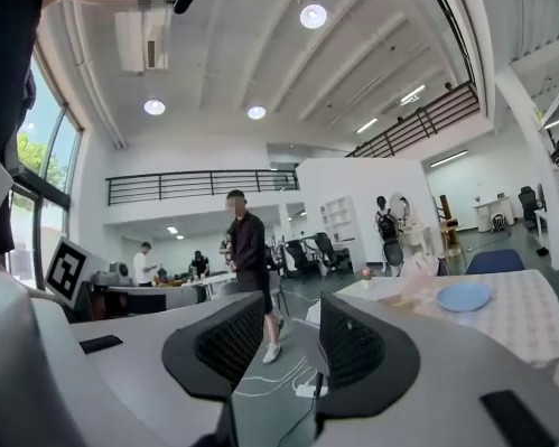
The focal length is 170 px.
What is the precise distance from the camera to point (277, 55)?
3.74m

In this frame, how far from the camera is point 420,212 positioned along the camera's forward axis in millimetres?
2714

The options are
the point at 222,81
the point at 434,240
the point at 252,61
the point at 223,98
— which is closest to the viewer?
the point at 434,240

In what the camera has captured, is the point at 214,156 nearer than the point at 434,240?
No

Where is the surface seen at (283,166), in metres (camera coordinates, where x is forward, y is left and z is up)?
(7.466, -0.199, 2.616)

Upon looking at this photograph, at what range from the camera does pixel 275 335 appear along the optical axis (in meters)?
1.82

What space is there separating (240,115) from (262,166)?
2282 millimetres

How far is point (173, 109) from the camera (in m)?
4.61

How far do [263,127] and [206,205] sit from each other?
380.5cm

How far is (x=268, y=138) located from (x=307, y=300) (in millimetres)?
5621

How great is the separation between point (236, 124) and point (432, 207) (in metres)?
6.34

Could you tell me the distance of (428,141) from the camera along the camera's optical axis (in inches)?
126.21

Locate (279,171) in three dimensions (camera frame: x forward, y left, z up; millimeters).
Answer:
(5916, 4, 1857)

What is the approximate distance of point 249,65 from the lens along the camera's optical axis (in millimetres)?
3836

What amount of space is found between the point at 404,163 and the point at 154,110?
6.21 m

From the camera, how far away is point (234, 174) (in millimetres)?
5171

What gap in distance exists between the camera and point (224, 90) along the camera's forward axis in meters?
4.61

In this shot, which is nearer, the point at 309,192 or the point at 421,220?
the point at 421,220

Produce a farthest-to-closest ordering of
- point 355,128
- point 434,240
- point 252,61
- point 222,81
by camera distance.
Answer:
point 355,128
point 222,81
point 252,61
point 434,240

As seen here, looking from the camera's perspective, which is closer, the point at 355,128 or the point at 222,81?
the point at 222,81

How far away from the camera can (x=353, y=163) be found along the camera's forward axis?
12.760ft

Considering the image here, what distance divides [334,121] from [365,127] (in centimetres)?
170.5

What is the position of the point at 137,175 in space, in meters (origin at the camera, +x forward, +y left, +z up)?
(3.999, 4.159, 1.331)
